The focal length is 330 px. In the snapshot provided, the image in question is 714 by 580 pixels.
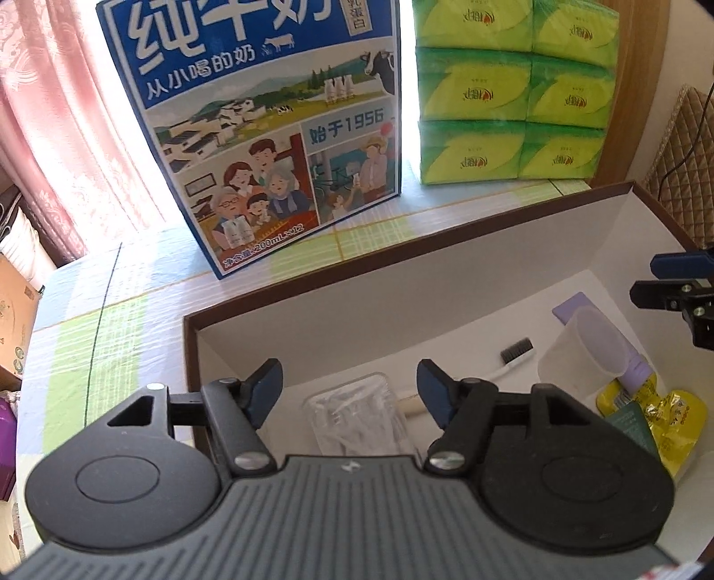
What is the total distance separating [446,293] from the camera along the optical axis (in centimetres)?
20.4

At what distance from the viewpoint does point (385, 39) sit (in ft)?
0.710

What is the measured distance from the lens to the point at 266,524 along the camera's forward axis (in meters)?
0.042

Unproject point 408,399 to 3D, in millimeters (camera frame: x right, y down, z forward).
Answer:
(40, 81, 222)

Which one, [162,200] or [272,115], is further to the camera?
[162,200]

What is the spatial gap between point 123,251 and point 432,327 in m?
0.382

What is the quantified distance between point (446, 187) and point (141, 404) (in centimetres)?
36.7

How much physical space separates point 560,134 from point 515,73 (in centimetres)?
10.3

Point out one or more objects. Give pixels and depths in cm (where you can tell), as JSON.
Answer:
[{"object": "purple tube", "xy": [574, 304]}, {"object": "clear cup", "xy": [585, 353]}, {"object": "brown-rimmed white box", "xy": [313, 286], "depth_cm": 15.9}, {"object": "blue milk carton box", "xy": [268, 134], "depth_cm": 23.0}, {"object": "toothbrush", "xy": [513, 357], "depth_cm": 23.4}]

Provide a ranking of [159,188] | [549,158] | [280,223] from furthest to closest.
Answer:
1. [159,188]
2. [549,158]
3. [280,223]

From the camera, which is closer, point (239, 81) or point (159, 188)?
point (239, 81)

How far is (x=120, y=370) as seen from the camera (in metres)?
0.258

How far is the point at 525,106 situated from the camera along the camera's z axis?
29.3cm

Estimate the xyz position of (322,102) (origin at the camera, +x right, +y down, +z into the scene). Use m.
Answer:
(-0.023, -0.143, 0.234)

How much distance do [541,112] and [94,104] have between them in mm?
1238

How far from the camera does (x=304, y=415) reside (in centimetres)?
22.4

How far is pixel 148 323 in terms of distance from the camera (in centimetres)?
29.0

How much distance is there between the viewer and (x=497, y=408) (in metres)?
0.084
